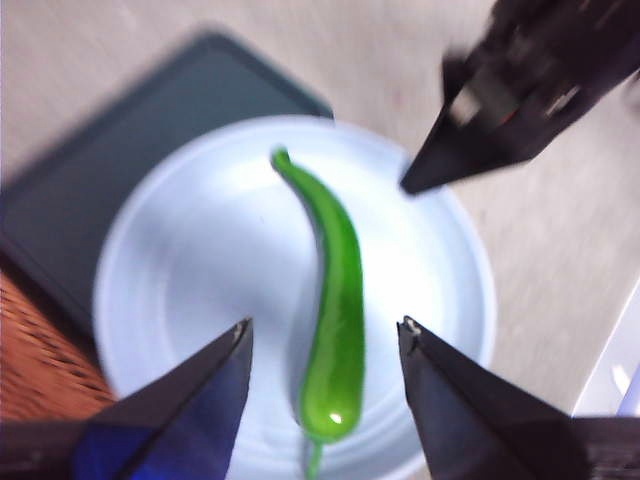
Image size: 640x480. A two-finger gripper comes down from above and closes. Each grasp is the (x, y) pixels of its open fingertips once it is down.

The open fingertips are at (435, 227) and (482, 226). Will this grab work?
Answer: Yes

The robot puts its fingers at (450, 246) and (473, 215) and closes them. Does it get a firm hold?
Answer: Yes

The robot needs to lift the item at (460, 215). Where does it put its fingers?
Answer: [[445, 252], [505, 259]]

